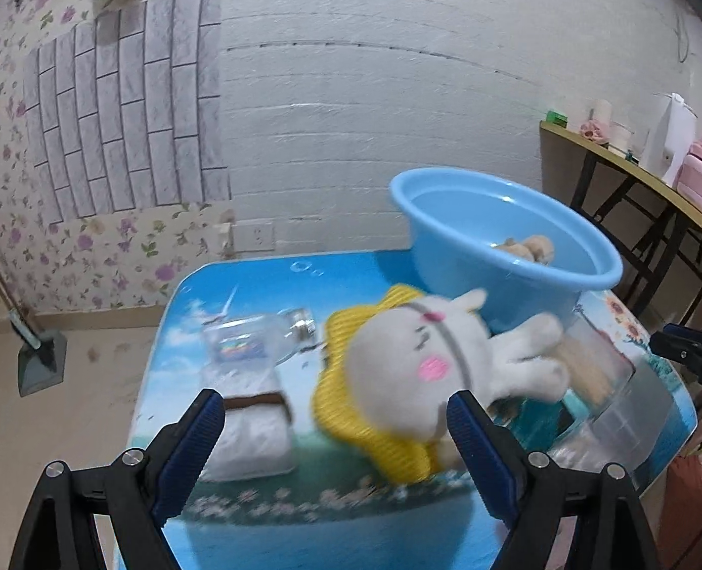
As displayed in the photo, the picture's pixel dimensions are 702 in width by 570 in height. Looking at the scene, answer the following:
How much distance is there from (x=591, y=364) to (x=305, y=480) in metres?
0.275

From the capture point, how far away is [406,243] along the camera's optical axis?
92.8cm

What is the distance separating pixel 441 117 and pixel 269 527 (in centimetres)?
85.2

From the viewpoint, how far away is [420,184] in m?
0.342

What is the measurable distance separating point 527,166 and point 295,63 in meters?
0.720

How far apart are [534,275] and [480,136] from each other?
73.3 cm

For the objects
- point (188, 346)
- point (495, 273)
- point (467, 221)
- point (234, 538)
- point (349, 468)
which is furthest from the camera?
point (467, 221)

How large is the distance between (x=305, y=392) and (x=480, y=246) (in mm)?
157

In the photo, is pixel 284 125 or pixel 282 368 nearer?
pixel 282 368

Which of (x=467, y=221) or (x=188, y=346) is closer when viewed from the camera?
(x=188, y=346)

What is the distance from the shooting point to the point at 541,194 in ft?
1.131

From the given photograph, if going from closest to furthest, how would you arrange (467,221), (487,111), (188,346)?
(188,346) → (467,221) → (487,111)

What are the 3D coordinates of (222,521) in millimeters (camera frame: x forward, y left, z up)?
(126, 71, -132)

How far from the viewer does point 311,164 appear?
2.410ft

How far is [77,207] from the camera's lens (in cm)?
63.0

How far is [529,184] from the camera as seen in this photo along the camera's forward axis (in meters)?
0.849

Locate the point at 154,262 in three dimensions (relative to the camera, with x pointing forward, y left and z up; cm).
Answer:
(80.8, 59.3, 8.0)

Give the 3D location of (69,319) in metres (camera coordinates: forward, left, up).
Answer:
(0.832, 1.090, -0.108)

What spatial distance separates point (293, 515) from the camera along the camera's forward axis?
0.444 feet

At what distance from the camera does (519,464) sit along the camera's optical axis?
62 millimetres

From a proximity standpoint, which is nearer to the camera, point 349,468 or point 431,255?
point 349,468

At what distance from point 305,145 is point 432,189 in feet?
1.512

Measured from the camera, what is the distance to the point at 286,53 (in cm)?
54.9
